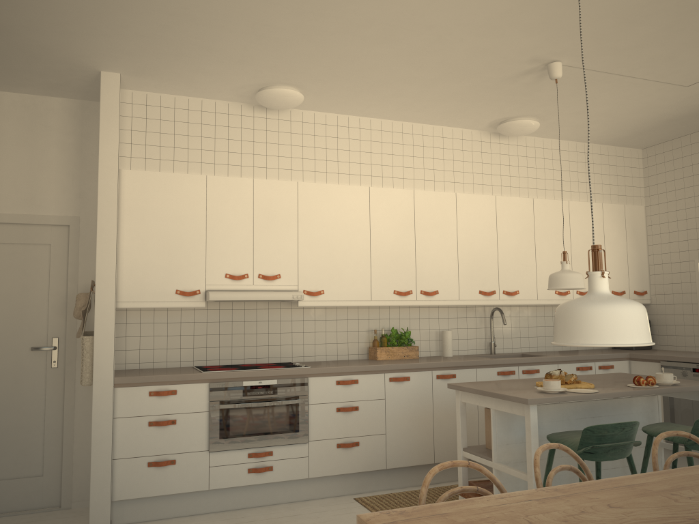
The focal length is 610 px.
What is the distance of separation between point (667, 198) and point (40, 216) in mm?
5384

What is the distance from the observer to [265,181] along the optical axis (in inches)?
179

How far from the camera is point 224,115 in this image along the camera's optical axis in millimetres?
4490

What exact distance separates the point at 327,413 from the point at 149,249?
1705 mm

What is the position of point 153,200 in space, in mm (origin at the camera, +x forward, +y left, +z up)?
(4236, 1368, 396)

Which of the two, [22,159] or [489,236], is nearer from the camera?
[22,159]

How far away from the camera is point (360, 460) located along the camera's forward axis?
14.4 feet

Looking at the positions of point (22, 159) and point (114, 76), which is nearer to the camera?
point (114, 76)

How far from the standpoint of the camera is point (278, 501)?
4191 millimetres

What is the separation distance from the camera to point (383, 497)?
429 centimetres

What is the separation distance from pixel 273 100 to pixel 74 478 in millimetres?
2971

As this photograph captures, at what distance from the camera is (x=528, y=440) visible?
312 centimetres

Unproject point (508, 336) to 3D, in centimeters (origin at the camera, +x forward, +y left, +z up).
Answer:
(561, -147, -73)

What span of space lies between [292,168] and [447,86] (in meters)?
1.30

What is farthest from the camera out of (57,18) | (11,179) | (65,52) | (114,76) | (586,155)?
(586,155)

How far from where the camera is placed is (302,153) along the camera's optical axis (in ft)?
15.4

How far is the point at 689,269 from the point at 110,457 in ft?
16.4

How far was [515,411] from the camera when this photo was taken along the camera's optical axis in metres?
3.24

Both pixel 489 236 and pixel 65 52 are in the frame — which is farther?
pixel 489 236

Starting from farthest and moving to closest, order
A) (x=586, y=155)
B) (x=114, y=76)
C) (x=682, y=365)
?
(x=586, y=155) → (x=682, y=365) → (x=114, y=76)

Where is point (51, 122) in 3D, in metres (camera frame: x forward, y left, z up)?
(4.35, 2.14, 0.97)

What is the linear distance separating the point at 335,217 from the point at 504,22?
1.95m

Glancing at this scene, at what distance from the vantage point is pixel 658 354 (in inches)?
202
